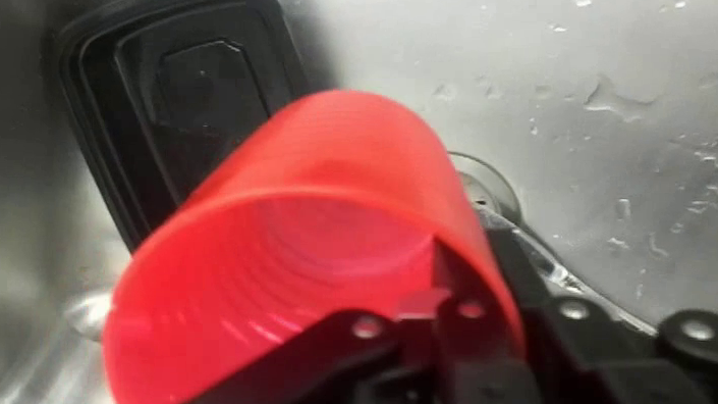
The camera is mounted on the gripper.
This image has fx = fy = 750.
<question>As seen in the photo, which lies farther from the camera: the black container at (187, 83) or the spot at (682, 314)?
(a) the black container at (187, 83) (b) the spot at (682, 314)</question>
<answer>a</answer>
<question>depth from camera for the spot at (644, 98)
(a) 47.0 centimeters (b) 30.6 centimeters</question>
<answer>a</answer>
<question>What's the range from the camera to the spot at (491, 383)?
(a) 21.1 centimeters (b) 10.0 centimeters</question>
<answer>b</answer>
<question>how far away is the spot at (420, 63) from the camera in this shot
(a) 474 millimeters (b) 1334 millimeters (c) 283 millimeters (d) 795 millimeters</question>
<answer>a</answer>
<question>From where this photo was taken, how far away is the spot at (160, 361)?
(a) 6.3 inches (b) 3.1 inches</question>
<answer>a</answer>
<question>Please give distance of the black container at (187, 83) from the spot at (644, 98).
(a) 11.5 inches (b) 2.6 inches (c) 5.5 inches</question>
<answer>a</answer>
